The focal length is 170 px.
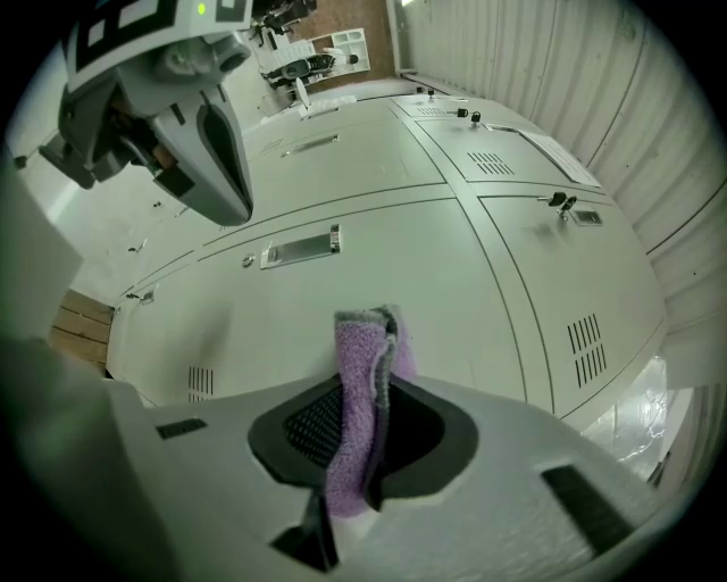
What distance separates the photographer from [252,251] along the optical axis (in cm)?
20.7

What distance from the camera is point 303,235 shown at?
199 millimetres

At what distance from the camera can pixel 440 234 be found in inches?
6.65

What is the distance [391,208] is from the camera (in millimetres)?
193

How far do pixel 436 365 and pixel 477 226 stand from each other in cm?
15.3

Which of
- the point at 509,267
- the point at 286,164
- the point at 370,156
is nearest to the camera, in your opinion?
the point at 509,267

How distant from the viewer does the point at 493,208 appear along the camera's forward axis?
0.172 meters

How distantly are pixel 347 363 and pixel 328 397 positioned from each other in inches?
0.81

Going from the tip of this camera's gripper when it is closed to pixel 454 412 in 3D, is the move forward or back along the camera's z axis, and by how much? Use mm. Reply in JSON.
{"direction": "back", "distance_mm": 53}

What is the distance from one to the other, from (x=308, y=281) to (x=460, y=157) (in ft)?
0.991

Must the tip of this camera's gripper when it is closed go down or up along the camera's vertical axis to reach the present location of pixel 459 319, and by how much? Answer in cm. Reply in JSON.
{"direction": "up", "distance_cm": 2.5}

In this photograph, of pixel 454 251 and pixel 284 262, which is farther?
pixel 284 262

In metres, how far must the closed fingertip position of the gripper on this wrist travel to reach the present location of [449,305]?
0.096

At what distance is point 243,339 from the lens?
16.2 centimetres

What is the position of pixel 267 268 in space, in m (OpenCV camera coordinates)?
(-0.119, -0.022, 0.191)

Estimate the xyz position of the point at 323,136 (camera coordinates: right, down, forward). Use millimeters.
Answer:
(-97, -350, 317)

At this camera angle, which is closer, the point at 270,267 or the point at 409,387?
the point at 409,387

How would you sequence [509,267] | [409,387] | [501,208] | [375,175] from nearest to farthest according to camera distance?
1. [409,387]
2. [509,267]
3. [501,208]
4. [375,175]

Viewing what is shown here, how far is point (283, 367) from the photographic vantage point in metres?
0.144

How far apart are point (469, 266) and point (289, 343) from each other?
191 mm

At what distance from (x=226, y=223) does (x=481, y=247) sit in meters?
0.236

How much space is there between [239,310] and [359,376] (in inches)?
6.89

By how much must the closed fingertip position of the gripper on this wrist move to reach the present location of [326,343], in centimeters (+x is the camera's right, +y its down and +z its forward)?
(-2.7, -0.2, 4.0)

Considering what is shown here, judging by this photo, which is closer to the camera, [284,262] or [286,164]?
[284,262]

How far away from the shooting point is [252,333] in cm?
16.2

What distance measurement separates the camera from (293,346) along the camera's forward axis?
15.1 centimetres

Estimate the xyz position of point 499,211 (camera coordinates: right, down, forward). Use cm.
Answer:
(16.5, -9.3, 16.9)
